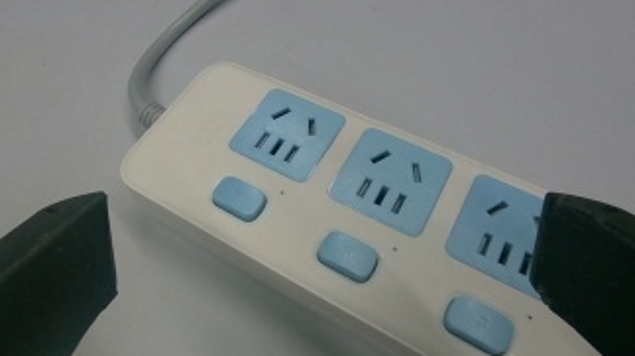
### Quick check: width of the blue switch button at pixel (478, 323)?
12 millimeters

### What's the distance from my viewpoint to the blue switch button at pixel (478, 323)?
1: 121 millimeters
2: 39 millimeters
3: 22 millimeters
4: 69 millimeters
1

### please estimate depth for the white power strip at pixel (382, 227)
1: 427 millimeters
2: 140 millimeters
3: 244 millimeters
2

